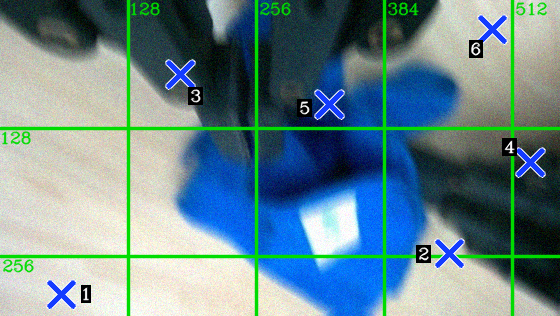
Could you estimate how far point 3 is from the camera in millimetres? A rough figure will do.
~62 millimeters
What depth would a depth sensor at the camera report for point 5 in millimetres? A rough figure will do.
~136 millimeters
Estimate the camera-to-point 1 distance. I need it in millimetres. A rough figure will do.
~207 millimeters
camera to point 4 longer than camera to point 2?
no
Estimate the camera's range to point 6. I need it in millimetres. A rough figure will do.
~138 millimeters
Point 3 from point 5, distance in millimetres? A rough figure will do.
~87 millimeters
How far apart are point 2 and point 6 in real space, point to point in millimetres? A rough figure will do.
~182 millimeters
